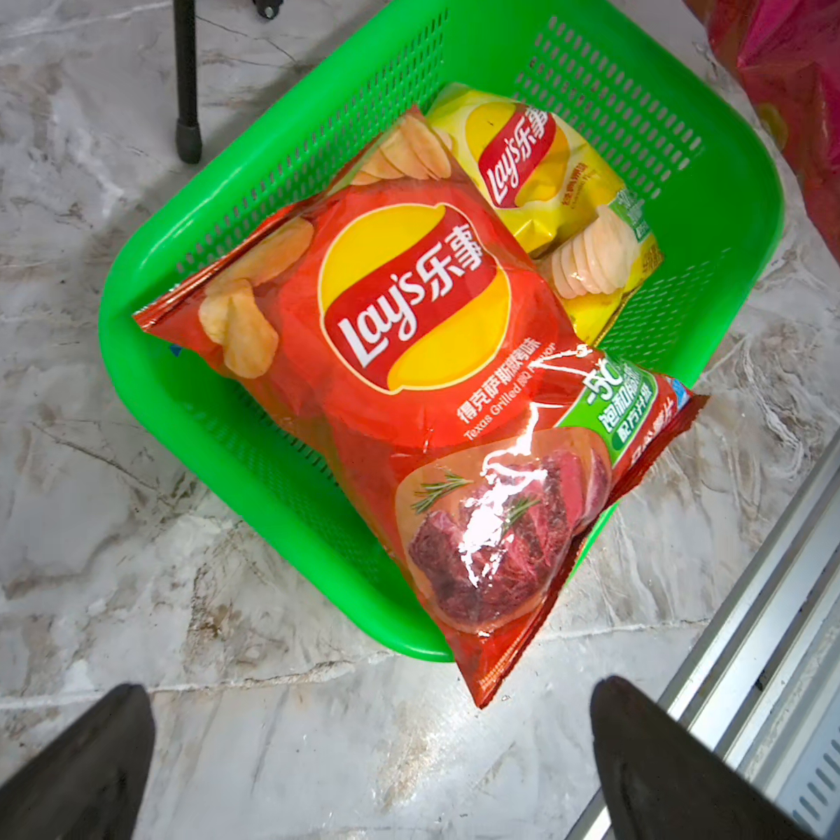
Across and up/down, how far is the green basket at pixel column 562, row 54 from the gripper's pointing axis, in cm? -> Go 13.1 centimetres to the right and 15.9 centimetres up.
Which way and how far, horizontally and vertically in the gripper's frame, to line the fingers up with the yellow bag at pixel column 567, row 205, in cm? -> To line the gripper up with the yellow bag at pixel column 567, row 205 in its own frame, it should move 12.1 centimetres to the right and 7.3 centimetres up.
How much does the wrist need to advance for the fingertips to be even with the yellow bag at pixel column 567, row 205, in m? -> About 0.255 metres along the axis.
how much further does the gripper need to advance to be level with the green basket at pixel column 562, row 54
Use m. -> Looks like 0.334 metres.
